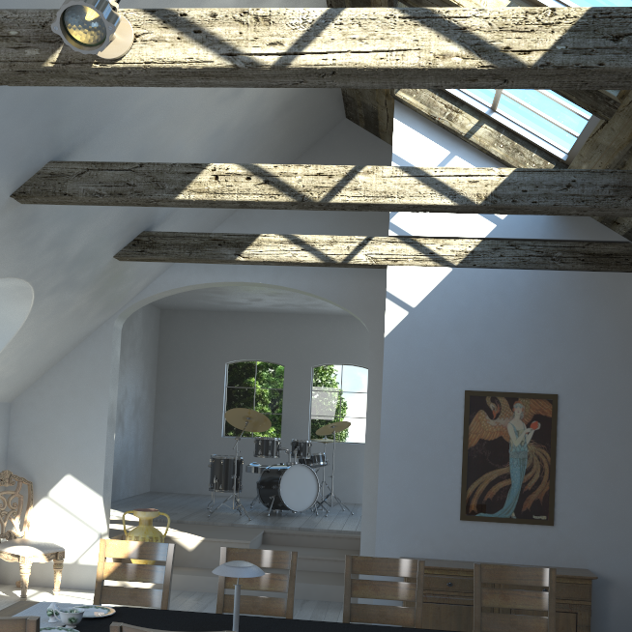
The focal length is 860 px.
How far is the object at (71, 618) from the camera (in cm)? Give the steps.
Edges: (55, 610), (84, 610)
Actual size ≈ 13.6 cm
Size in the image = 84 - 55 = 29 px
Depth = focal length × actual size / size in the image = 860 × 13.6 / 29 = 403.3 cm
